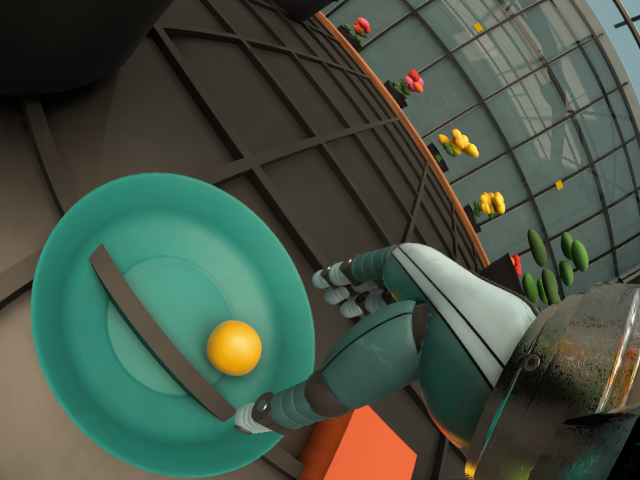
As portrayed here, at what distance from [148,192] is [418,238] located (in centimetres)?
68.7

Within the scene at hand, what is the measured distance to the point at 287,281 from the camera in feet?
0.86

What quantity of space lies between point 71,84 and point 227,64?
0.33 metres

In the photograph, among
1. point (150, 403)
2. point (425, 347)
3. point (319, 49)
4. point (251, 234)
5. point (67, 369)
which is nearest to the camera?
point (425, 347)

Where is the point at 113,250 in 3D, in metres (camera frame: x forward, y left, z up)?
(0.177, 0.156, -0.008)

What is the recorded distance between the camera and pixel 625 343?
0.02 meters

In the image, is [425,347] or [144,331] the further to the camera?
[144,331]

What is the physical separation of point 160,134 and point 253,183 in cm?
13.0

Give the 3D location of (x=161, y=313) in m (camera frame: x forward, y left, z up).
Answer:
(0.196, 0.125, -0.058)

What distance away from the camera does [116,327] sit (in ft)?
0.54

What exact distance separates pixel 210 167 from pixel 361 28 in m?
2.15

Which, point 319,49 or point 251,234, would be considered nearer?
point 251,234

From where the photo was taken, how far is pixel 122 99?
0.793 feet

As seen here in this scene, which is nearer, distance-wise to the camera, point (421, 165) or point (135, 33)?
point (135, 33)

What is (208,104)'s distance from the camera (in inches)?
12.60

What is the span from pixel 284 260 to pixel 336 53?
4.322 feet

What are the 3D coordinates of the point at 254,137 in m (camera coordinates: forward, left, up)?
(0.399, 0.098, 0.153)

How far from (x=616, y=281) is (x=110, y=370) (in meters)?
6.08

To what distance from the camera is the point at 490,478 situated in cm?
3.2

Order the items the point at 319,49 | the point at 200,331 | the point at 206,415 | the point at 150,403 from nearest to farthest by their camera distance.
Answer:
the point at 150,403, the point at 206,415, the point at 200,331, the point at 319,49

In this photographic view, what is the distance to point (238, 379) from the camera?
21.4 cm

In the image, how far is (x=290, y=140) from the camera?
474 millimetres

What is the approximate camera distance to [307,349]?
235mm
